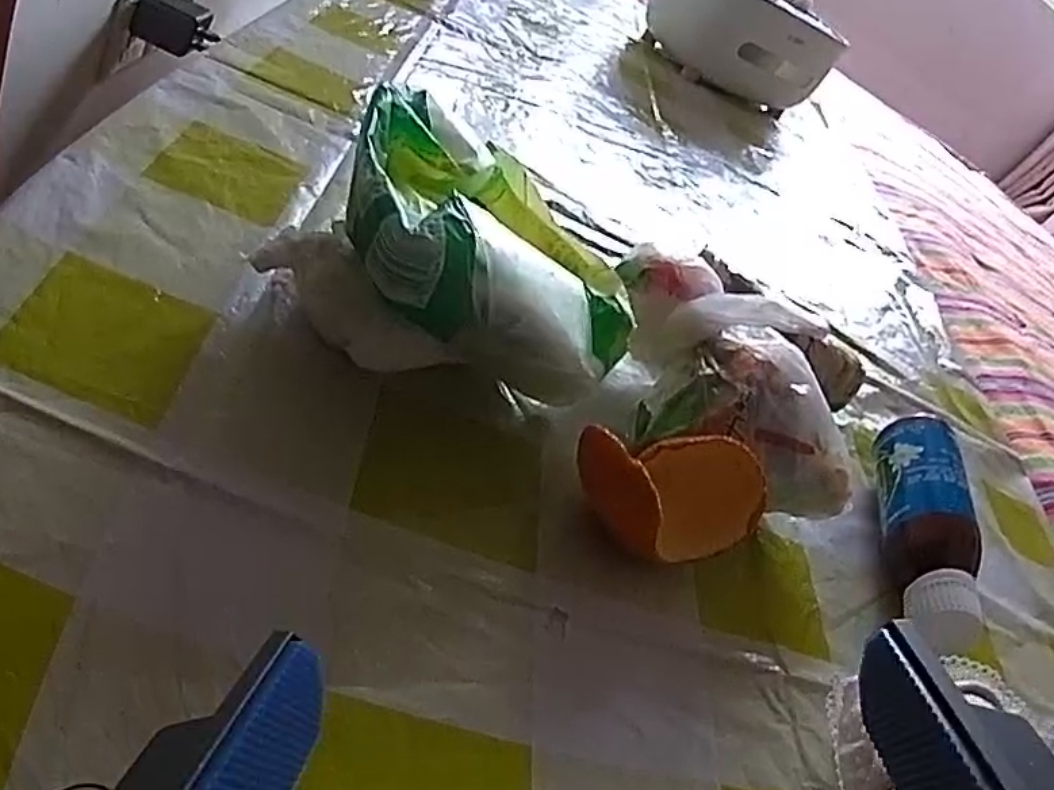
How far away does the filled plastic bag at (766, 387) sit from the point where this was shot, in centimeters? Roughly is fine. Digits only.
29

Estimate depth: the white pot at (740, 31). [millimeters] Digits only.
764

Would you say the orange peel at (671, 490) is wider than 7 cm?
Nope

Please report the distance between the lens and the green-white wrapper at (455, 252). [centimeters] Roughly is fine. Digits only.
21

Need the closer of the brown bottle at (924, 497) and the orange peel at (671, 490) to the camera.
orange peel

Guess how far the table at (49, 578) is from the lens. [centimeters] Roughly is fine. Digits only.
15

